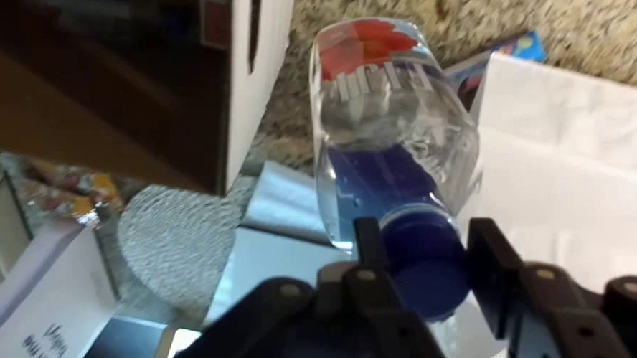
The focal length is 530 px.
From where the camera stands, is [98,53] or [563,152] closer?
[563,152]

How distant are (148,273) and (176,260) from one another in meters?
0.091

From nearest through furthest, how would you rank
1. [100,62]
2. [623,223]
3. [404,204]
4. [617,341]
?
[617,341] → [404,204] → [623,223] → [100,62]

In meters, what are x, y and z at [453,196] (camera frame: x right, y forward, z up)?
(0.055, 0.214, -0.007)

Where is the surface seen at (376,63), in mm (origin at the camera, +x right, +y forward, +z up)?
(27, 247, 54)

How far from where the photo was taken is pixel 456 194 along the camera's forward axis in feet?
0.704

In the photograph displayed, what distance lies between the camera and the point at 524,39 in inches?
23.10

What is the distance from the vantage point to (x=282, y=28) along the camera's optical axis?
577mm

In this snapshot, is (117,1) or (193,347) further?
(117,1)

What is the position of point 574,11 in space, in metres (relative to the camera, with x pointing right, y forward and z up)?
(0.275, 0.569, 0.180)

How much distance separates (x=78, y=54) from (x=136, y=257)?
50.7 centimetres

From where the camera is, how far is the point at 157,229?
0.945 m

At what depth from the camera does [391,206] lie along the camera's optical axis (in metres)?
0.196

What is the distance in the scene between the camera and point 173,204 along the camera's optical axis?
888 millimetres

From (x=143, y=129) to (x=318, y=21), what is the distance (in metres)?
0.236

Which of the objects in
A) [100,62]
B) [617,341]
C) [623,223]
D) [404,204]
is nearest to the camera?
[617,341]

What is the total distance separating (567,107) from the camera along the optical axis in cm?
52.7

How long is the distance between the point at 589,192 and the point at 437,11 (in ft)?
0.860

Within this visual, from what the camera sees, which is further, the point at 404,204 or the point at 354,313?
the point at 404,204

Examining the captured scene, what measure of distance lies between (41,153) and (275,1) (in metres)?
0.258

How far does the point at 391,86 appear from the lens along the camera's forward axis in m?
0.232

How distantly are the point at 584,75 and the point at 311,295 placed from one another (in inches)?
21.26

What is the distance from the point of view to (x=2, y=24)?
2.035ft
